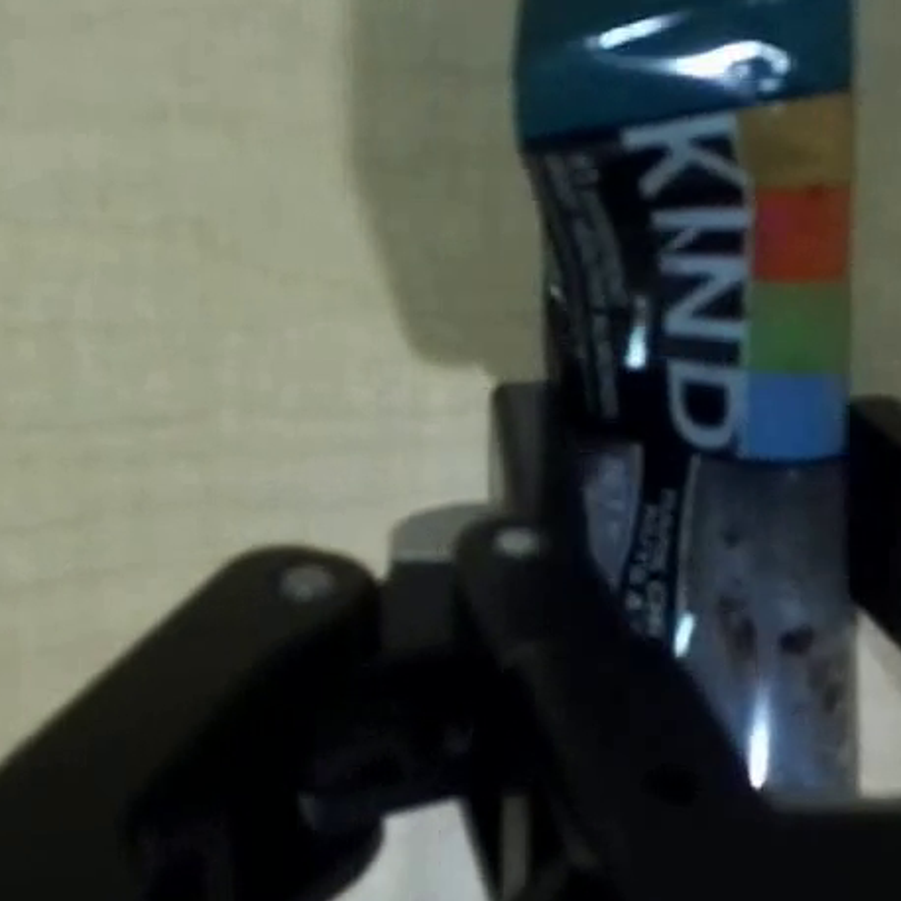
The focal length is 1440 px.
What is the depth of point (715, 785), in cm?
8.9
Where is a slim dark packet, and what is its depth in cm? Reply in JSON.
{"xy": [681, 69], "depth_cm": 12.4}
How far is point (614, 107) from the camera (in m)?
0.127
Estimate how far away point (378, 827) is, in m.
0.121
